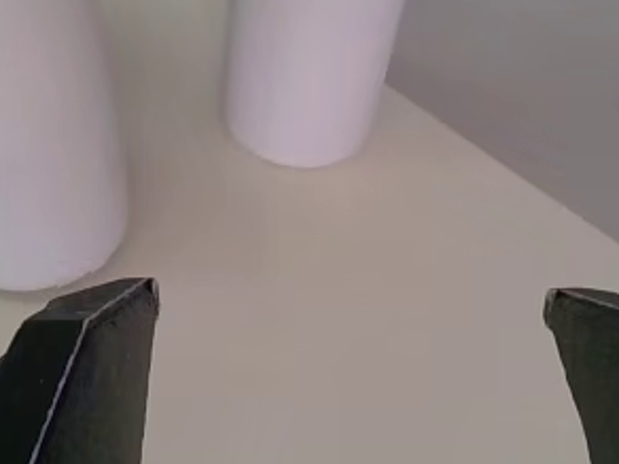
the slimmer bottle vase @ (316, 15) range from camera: 34.6 cm.
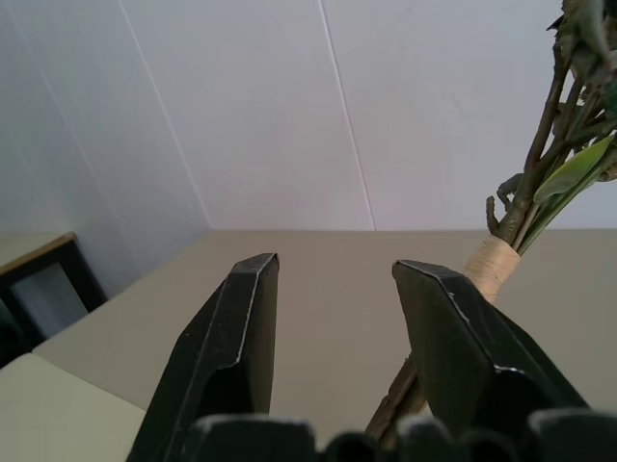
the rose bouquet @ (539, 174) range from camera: 10.9 cm.
